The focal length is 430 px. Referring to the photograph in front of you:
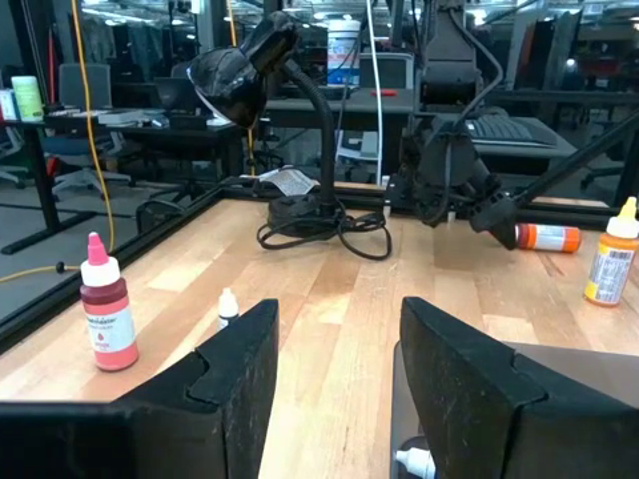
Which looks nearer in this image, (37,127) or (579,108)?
(37,127)

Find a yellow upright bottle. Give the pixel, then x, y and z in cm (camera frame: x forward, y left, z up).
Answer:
[611, 260], at (46.4, -31.0, -2.2)

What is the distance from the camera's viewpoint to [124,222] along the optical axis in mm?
3013

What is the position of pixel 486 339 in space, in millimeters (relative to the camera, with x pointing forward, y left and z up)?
(81, -31, -19)

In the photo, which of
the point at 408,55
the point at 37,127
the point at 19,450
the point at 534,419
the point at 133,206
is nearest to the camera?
the point at 19,450

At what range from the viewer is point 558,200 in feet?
2.593

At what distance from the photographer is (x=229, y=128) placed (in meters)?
2.063

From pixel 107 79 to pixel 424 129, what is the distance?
3.028m

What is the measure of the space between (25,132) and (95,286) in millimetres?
2841

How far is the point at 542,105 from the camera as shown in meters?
3.545

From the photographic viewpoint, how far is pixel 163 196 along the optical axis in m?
3.338

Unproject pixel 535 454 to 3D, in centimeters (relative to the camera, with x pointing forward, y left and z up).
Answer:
(5.6, -2.8, -2.8)

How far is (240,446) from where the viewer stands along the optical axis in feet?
0.216

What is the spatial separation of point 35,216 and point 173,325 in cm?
331.9

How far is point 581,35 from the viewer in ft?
10.927

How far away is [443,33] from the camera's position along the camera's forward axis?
54.4 cm

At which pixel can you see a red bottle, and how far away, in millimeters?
(108,319), 341 millimeters

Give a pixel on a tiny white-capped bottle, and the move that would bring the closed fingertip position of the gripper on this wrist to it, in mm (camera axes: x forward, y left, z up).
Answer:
[228,306], offset (292, 92, -43)

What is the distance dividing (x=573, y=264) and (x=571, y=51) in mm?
3543

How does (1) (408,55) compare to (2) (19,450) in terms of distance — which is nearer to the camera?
(2) (19,450)

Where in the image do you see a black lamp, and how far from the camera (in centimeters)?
(254, 67), 60.7 centimeters
